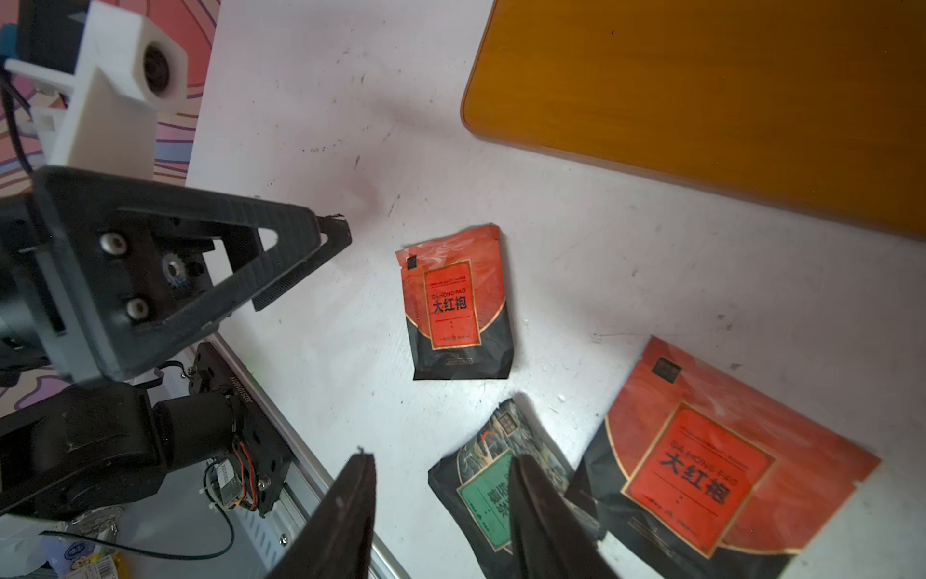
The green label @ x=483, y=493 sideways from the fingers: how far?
2.1 cm right.
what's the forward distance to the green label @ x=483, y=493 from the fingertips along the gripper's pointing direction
About 6.1 cm.
